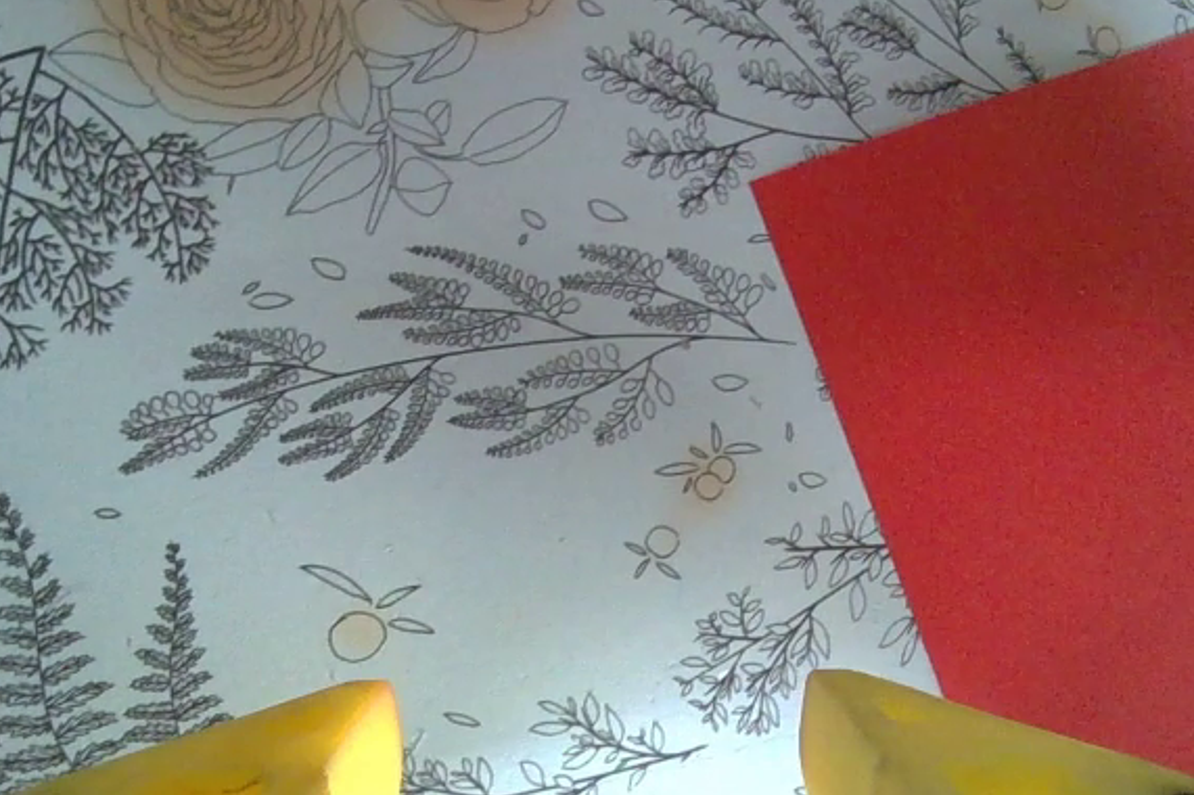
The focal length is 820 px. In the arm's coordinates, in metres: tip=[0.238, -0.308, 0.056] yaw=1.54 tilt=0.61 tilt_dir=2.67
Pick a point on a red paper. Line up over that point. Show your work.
Red paper: pixel (1019, 270)
Where the gripper would land: (527, 653)
Error right in the image ≈ 0.101 m
Error up in the image ≈ 0.069 m
Image right, in the arm's axes = (cos(yaw), sin(yaw)) = (cos(1.54), sin(1.54)) = (0.031, 1.000)
Image up, in the arm's axes = (-sin(yaw), cos(yaw)) = (-1.000, 0.031)
Move = error right × image right + error up × image up = 0.101 × (0.031, 1.000) + 0.069 × (-1.000, 0.031) = (-0.066, 0.103) m
New position = tip + move = (0.238, -0.308) + (-0.066, 0.103) = (0.172, -0.205) m
Length of the move = √((-0.066)² + 0.103²) = 0.122 m
Lined up to begin with (within 0.02 m)? 0.122 ≥ 0.02, so no
